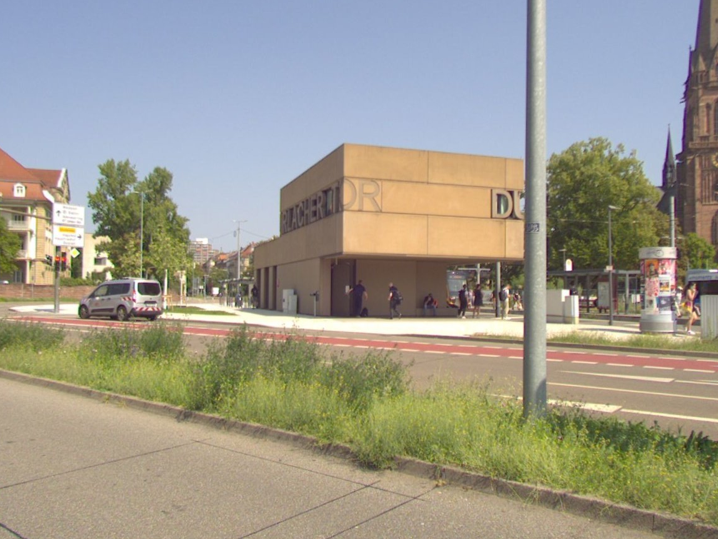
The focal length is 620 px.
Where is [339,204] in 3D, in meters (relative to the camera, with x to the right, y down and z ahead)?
(-0.87, -2.79, 27.43)

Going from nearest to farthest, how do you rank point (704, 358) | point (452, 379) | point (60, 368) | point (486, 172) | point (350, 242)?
point (60, 368) → point (452, 379) → point (704, 358) → point (350, 242) → point (486, 172)

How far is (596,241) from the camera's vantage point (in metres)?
76.3

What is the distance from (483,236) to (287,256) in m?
12.5

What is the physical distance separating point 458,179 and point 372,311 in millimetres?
7520

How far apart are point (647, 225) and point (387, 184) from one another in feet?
187

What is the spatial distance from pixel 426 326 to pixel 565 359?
13335 mm

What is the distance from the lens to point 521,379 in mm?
10737

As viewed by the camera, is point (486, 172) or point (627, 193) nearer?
point (486, 172)

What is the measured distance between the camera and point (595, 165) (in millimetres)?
77572

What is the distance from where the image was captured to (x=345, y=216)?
88.8ft

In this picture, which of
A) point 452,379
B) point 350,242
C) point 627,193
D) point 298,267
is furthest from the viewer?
point 627,193

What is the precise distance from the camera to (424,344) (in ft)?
56.5

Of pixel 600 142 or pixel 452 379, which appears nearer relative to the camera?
pixel 452 379

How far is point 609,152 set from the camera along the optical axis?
81102 mm

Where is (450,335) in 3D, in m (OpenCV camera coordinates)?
(3.05, 2.14, 20.92)

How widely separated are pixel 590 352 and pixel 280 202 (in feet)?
86.8

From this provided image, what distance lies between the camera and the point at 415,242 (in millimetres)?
28088

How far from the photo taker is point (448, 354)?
14.6 m

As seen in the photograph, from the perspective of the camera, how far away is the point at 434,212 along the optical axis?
93.4ft

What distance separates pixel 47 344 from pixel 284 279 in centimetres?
2693

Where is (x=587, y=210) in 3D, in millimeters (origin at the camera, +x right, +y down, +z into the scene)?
(27856, -7019, 77253)
